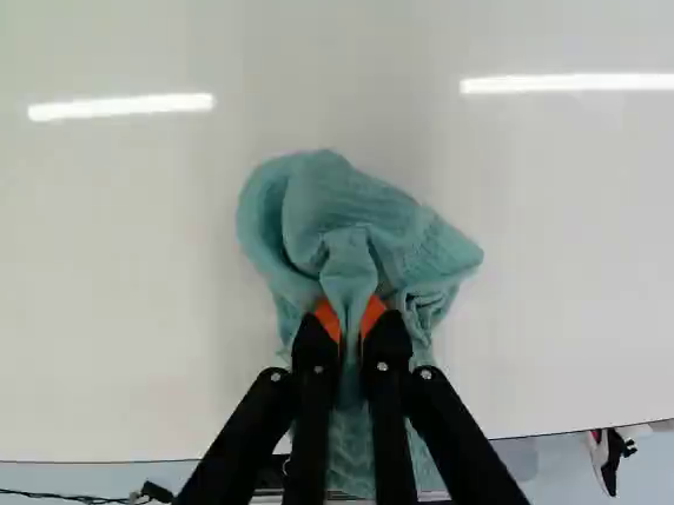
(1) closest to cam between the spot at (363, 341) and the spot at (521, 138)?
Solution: the spot at (363, 341)
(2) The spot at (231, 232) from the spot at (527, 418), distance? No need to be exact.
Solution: 28 cm
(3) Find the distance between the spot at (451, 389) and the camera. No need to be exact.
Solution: 11 cm
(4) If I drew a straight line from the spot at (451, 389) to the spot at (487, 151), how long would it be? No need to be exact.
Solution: 17 cm
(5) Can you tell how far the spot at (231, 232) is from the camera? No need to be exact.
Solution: 21 cm
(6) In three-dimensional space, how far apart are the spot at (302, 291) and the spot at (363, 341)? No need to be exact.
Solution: 5 cm
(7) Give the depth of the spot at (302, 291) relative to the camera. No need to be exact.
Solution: 17 cm
